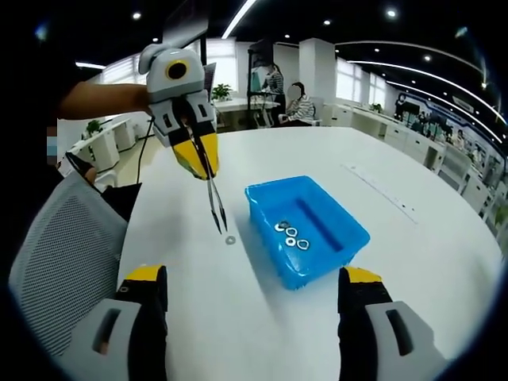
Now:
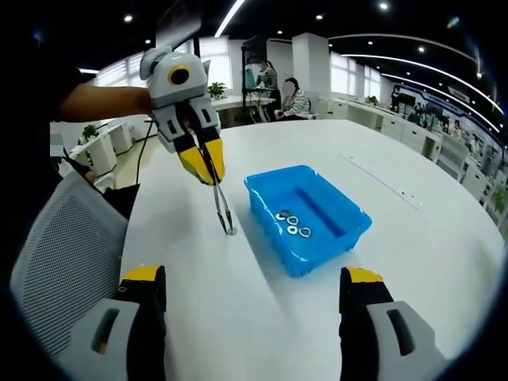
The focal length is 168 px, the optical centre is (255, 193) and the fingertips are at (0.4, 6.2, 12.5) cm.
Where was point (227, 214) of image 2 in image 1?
[221, 212]
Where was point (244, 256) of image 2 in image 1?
[241, 266]
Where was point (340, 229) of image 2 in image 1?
[339, 243]
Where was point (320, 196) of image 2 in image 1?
[320, 208]
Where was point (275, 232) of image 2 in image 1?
[273, 243]
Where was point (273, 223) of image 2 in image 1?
[271, 234]
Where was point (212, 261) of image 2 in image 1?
[209, 269]
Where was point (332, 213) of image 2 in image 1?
[332, 226]
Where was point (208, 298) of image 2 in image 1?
[204, 306]
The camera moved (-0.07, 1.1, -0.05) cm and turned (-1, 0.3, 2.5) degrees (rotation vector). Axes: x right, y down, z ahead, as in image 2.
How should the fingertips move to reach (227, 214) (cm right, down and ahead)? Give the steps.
Same point in image 1: (221, 212)
Lens distortion: small
Without the rotation = (221, 212) rotated by (1, -0.3, -2.5) degrees = (221, 211)
Parallax in x = 221 - 227 = -6 px, too small to triangulate
Depth: about 24.5 cm
Right of the camera = (x - centre x) * depth / focal length = (227 - 255) * 24.5 / 168 = -4.1 cm
Down from the camera = (y - centre y) * depth / focal length = (214 - 193) * 24.5 / 168 = 3.1 cm
From the fingertips = (right, down, depth) - fingertips = (-4.1, 3.1, 24.5) - (0.4, 6.2, 12.5) = (-4.5, -3.1, 12.0) cm
Between the fingers? no
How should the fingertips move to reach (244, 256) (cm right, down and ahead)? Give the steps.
Same point in image 1: (241, 266)
Lens distortion: small
Without the rotation = (241, 266) rotated by (1, -0.3, -2.5) degrees = (243, 263)
Parallax in y = 263 - 256 = 7 px, too small to triangulate
Depth: about 21.0 cm
Right of the camera: about -1.5 cm
Down from the camera: about 8.3 cm
From the fingertips = (right, down, depth) - fingertips = (-1.5, 8.3, 21.0) - (0.4, 6.2, 12.5) = (-1.9, 2.1, 8.5) cm
Between the fingers? no
